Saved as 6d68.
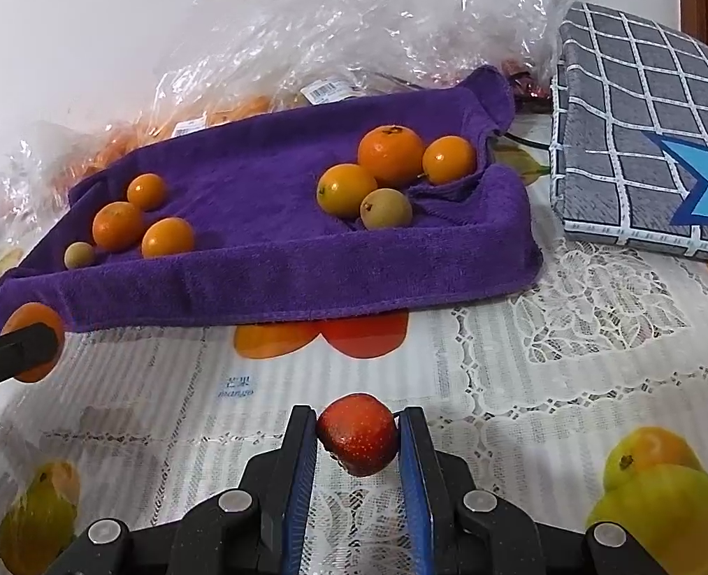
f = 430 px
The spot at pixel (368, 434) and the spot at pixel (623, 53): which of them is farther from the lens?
The spot at pixel (623, 53)
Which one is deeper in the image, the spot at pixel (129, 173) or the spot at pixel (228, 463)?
The spot at pixel (129, 173)
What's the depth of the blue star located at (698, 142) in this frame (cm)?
21.5 cm
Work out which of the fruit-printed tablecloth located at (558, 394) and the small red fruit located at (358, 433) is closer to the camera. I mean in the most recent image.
The small red fruit
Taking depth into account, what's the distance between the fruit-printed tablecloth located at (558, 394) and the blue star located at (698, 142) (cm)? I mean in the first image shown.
22.9 cm
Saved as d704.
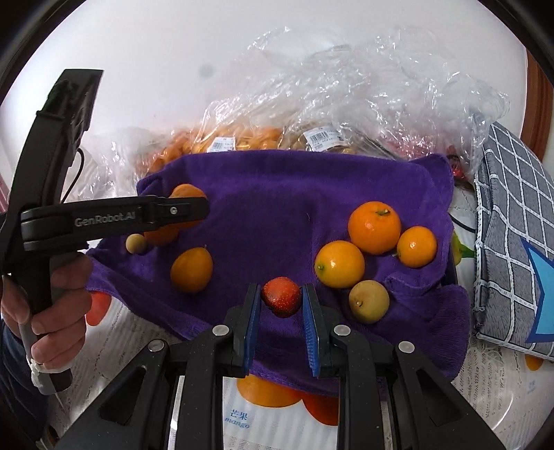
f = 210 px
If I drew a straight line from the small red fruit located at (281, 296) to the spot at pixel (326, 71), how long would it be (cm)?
32.2 cm
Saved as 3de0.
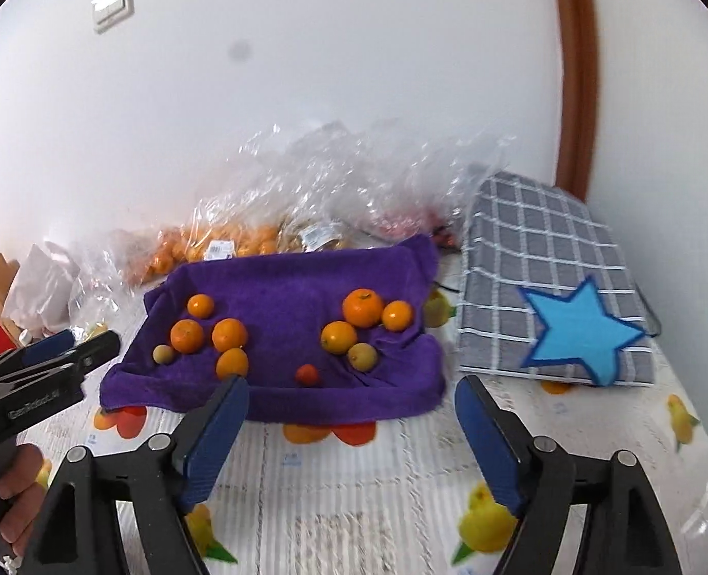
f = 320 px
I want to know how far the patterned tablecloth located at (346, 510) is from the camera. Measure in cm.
19.7 cm
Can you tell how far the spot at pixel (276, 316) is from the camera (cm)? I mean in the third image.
36.7 cm
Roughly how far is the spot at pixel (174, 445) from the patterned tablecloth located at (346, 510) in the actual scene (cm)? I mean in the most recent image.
18.6 cm
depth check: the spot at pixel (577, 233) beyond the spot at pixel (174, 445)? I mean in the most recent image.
Yes
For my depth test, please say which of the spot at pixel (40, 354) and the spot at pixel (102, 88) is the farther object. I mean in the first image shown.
The spot at pixel (102, 88)
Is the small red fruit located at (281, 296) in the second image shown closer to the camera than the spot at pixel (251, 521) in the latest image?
Yes
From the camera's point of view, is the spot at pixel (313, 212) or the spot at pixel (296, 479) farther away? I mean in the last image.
The spot at pixel (313, 212)
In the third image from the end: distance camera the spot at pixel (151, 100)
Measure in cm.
45.2 cm
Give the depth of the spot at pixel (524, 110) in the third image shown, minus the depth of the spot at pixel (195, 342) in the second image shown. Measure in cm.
38.7 cm
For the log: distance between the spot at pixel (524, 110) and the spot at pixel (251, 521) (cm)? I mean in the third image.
70.0 cm
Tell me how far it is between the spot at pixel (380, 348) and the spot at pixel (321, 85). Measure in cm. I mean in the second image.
32.9 cm
